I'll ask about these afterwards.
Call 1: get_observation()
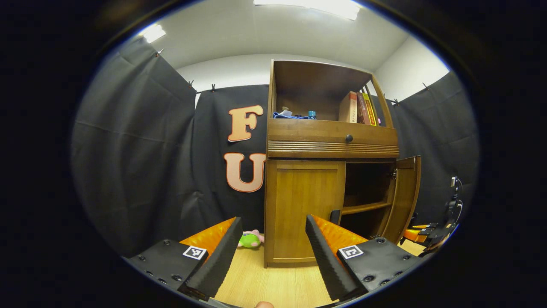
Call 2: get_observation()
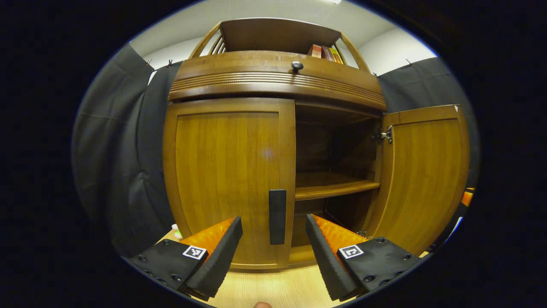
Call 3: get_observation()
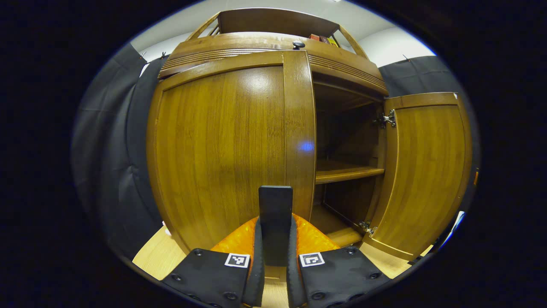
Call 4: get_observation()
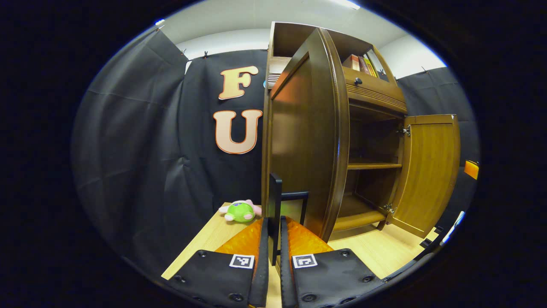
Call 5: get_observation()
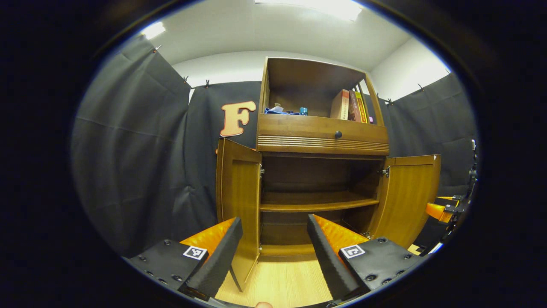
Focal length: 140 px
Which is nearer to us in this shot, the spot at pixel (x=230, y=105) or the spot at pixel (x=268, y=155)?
the spot at pixel (x=268, y=155)
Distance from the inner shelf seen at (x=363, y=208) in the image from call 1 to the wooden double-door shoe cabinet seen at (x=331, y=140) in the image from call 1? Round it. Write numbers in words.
thirty-six centimetres
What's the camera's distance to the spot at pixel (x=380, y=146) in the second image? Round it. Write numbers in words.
thirty-one centimetres
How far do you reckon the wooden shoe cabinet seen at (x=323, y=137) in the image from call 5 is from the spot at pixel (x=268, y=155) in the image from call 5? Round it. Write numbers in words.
twenty-one centimetres
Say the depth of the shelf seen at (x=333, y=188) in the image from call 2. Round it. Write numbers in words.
thirty-one centimetres
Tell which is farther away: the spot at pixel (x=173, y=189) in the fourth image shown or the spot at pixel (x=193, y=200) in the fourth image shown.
the spot at pixel (x=193, y=200) in the fourth image shown
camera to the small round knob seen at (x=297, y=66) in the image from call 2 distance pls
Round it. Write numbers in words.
twenty-three centimetres
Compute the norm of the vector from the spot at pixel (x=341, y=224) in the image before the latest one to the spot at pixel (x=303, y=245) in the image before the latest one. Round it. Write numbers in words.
fifty-one centimetres
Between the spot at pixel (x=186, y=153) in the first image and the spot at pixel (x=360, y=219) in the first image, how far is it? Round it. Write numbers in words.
one hundred twenty-eight centimetres
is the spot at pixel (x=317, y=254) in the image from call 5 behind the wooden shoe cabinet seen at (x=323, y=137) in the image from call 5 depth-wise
no
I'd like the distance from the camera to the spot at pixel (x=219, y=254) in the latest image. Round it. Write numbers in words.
seven centimetres
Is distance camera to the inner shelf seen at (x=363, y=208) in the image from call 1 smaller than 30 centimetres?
no
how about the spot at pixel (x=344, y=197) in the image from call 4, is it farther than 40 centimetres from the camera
yes
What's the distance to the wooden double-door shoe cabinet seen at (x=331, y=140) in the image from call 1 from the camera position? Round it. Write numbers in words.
forty-five centimetres
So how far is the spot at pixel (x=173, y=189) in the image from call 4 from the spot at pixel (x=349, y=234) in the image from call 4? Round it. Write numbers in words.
ninety-nine centimetres
